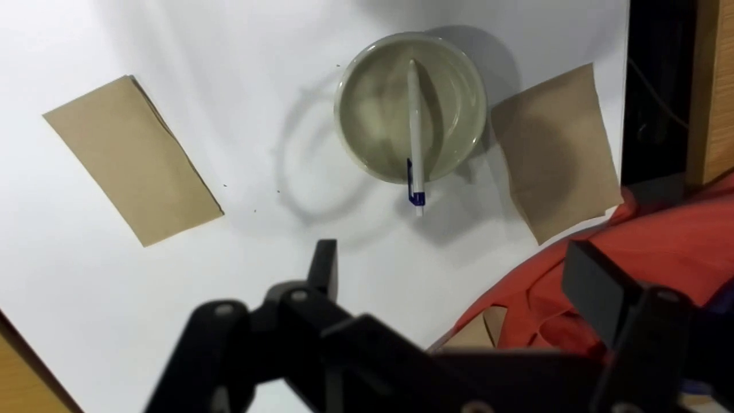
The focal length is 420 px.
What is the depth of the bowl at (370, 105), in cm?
37.6
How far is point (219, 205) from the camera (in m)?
0.467
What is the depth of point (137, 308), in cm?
52.9
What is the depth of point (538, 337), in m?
0.490
